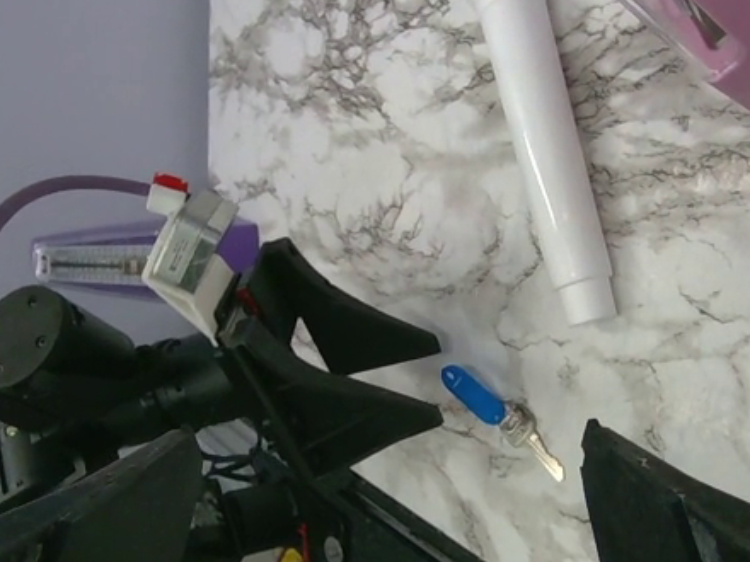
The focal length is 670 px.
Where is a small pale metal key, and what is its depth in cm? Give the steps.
Location: (512, 418)
Edge pixels: (445, 367), (550, 451)
Apparent span = √((550 − 445)² + (451 − 367)²) = 134 px
Actual span ≈ 8.4 cm
Distance = focal length × actual span ÷ apparent span = 670 × 8.4 ÷ 134 = 42.0 cm
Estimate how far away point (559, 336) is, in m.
0.376
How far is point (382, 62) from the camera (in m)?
0.489
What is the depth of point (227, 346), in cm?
32.7
